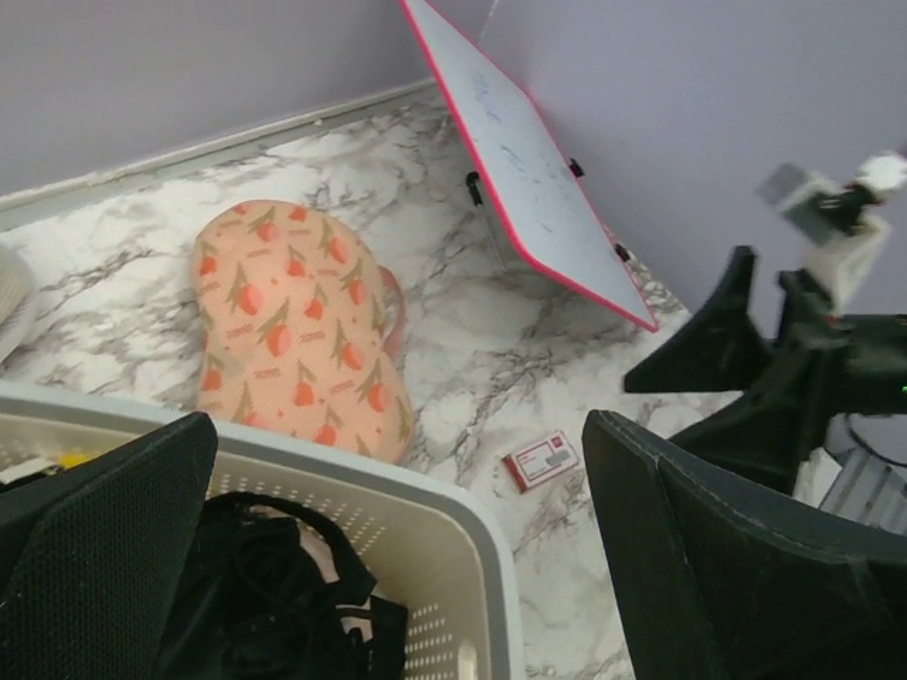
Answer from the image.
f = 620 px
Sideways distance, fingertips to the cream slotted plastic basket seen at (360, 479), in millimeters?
Roughly 29 mm to the left for the cream slotted plastic basket seen at (360, 479).
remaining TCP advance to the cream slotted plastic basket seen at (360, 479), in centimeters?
Looks like 8.1 cm.
